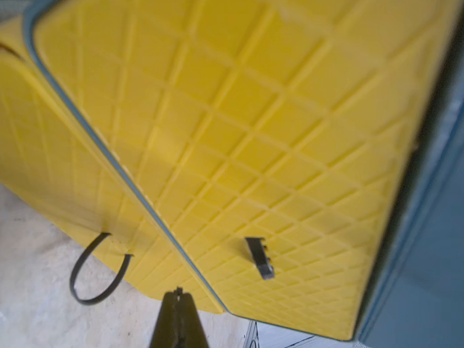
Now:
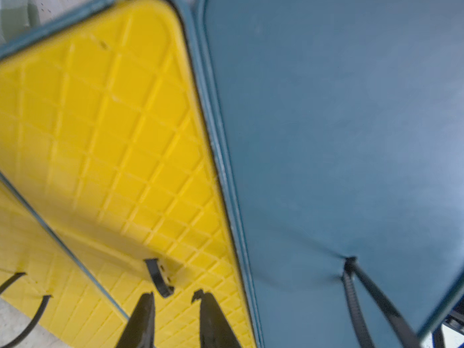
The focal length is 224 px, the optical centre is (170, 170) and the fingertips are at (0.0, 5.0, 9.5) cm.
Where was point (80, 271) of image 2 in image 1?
[167, 239]
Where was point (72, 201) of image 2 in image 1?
[175, 168]
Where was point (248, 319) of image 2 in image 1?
[357, 310]
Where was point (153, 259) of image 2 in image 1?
[257, 238]
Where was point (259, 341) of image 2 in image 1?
[361, 331]
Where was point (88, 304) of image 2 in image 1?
[168, 267]
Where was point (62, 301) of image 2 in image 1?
[143, 261]
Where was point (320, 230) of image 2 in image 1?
out of view
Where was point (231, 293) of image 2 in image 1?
[348, 283]
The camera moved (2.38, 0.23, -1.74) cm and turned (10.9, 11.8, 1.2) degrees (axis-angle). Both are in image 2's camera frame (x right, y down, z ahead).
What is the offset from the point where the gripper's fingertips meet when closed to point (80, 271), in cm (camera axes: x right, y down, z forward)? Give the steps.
Same point in image 1: (167, 239)
Lens distortion: small
Without the rotation = (167, 239) rotated by (-10.9, -11.8, -1.2) degrees = (120, 292)
Parallax in x = 120 - 80 = 40 px
Pixels from centre = 120 - 170 = -50 px
Depth = (focal length * move right - pixels from centre * move ahead) / parallax = (224 * 2.38 - (-50) * (-1.74)) / 40 = (533.12 - 87) / 40 = 446.12 / 40 = 11.2 cm
Right of the camera ≈ -4.5 cm
Down from the camera ≈ 4.7 cm
Offset = (right, down, depth) - fingertips = (-4.5, 4.7, 11.2) - (0.0, 5.0, 9.5) = (-4.5, -0.3, 1.7) cm
Would the fingertips close on that exact spot? no
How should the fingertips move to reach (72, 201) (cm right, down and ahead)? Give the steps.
Same point in image 1: (175, 168)
Lens distortion: small
Without the rotation = (175, 168) rotated by (-10.9, -11.8, -1.2) degrees = (128, 212)
Parallax in x = 128 - 72 = 56 px
Pixels from centre = 128 - 170 = -42 px
Depth = (focal length * move right - pixels from centre * move ahead) / parallax = (224 * 2.38 - (-42) * (-1.74)) / 56 = (533.12 - 73.08) / 56 = 460.04 / 56 = 8.2 cm
Right of the camera = (x - centre x) * depth / focal length = (72 - 170) * 8.2 / 224 = -3.6 cm
Down from the camera = (y - centre y) * depth / focal length = (201 - 170) * 8.2 / 224 = 1.1 cm
Offset = (right, down, depth) - fingertips = (-3.6, 1.1, 8.2) - (0.0, 5.0, 9.5) = (-3.6, -3.9, -1.3) cm
Would the fingertips close on that exact spot? no
